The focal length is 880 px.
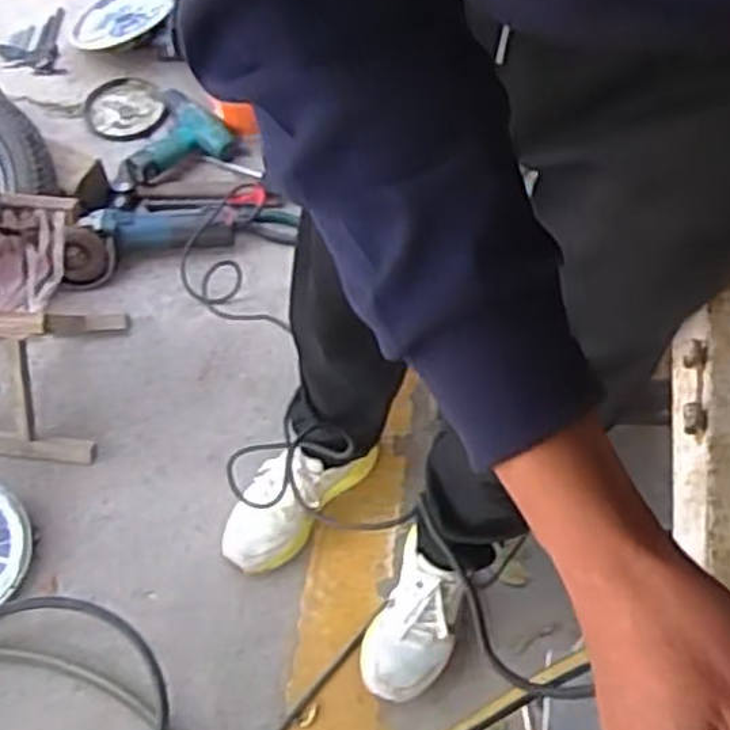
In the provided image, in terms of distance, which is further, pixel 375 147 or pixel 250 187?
pixel 250 187

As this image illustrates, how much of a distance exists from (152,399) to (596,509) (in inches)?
41.83

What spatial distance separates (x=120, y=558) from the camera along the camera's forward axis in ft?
3.80

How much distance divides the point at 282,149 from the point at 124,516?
946 mm

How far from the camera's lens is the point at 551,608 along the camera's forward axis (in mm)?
1132

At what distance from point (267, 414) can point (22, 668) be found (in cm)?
48.2

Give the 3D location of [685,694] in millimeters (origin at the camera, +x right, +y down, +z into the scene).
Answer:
(113, 116, 300)

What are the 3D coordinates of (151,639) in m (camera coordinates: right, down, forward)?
(-0.268, 0.346, 1.075)

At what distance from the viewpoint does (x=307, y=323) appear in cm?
90.7

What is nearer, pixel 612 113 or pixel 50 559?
pixel 612 113

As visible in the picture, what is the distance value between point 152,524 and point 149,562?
2.19 inches

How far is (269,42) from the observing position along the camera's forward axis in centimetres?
31.9

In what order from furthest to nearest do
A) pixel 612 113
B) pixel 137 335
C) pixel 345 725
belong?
pixel 137 335, pixel 345 725, pixel 612 113

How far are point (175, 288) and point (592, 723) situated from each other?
89.0 cm

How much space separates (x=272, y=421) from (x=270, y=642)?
13.38 inches

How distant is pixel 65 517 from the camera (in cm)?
119.0

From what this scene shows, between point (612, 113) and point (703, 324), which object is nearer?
point (612, 113)

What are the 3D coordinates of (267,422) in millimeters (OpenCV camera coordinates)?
(-144, 90, 1307)

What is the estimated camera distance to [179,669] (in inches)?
41.96

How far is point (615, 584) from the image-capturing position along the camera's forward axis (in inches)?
12.44

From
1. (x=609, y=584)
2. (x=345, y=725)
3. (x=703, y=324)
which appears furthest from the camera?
(x=345, y=725)

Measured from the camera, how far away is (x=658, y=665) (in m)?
0.31

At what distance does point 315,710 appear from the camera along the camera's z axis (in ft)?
3.52
